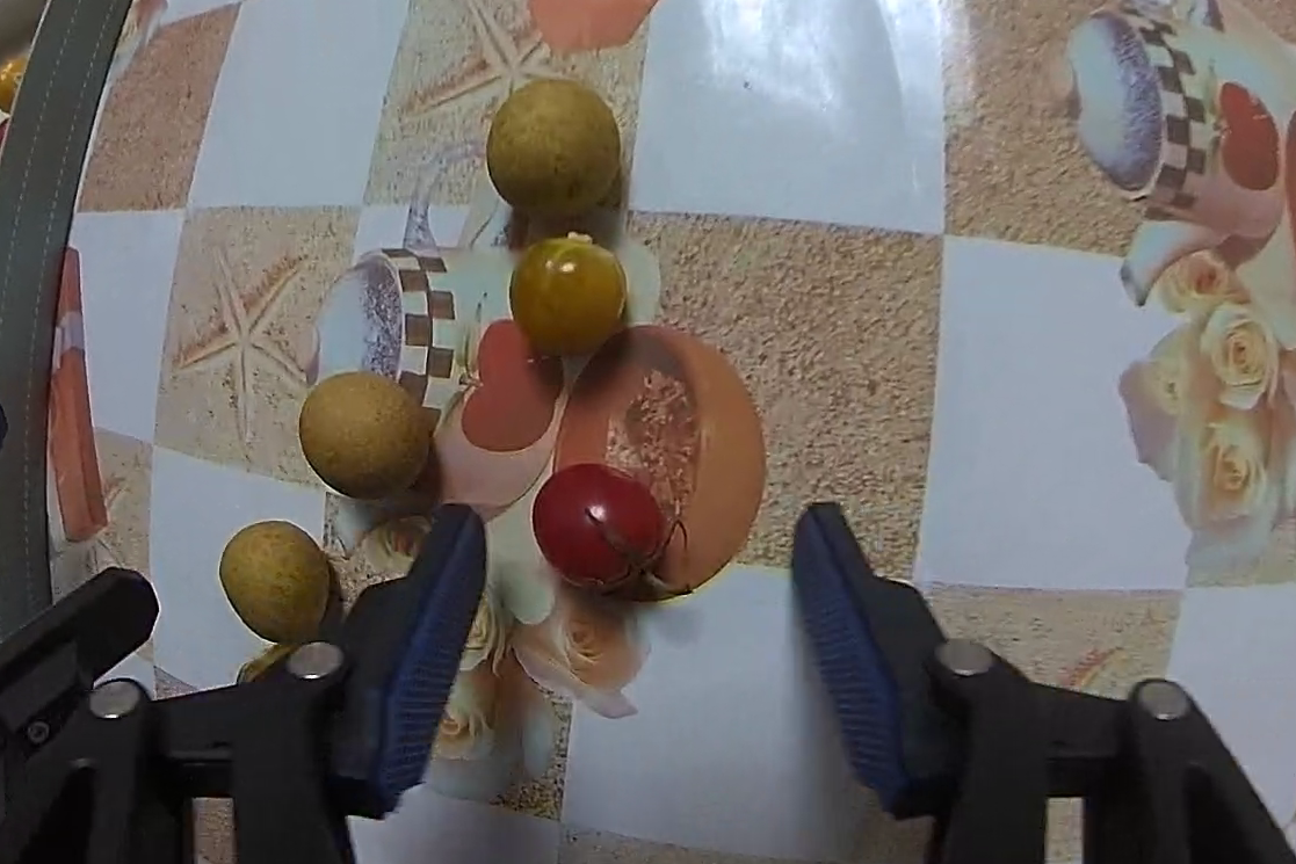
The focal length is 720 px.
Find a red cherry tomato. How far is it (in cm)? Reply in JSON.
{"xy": [598, 522], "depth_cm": 11.8}
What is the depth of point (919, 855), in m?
0.113
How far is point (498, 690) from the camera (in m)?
0.136
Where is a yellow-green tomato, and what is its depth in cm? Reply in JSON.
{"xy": [569, 293], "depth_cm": 12.4}
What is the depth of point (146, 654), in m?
0.158
